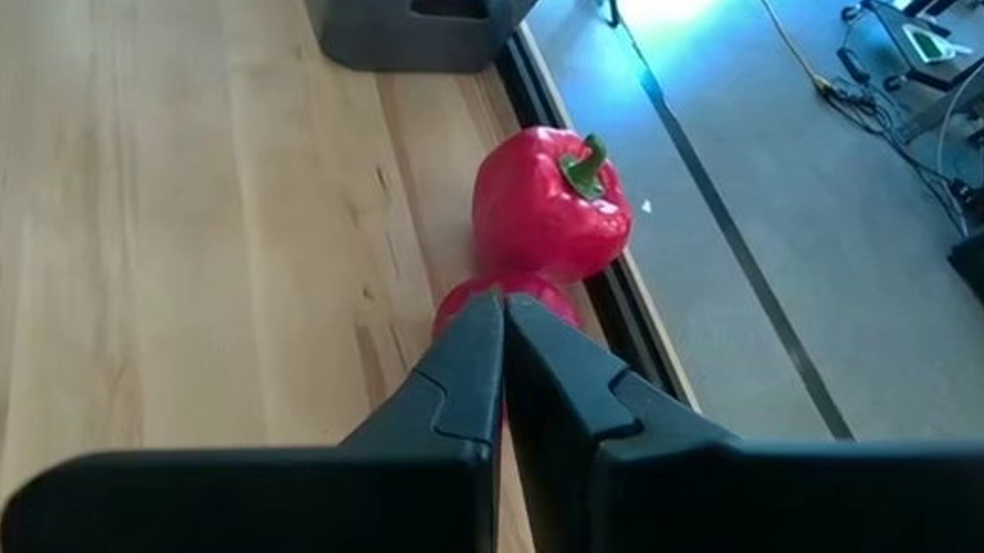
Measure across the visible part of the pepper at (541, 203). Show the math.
Real size ≈ 7.7 cm
Edges: (475, 194), (630, 215)
Apparent size = sqrt((630 - 475)^2 + (215 - 194)^2) = 156 px
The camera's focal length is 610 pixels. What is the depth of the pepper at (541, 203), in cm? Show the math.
Depth = focal length * real size / apparent size = 610 * 7.7 / 156 = 30.1 cm
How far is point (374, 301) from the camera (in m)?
0.30
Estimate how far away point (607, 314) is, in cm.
34.2
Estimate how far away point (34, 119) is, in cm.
28.9
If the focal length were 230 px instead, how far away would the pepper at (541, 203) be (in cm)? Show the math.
Depth = focal length * real size / apparent size = 230 * 7.7 / 156 = 11.4 cm
